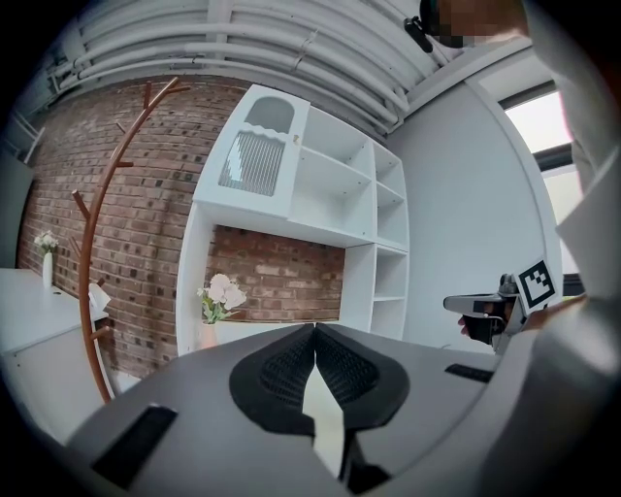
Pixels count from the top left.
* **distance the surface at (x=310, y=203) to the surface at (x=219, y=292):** 0.61 m
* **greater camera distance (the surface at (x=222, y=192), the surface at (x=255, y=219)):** the surface at (x=255, y=219)
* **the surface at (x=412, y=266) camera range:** 1.01 m
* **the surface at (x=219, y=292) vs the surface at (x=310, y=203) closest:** the surface at (x=219, y=292)
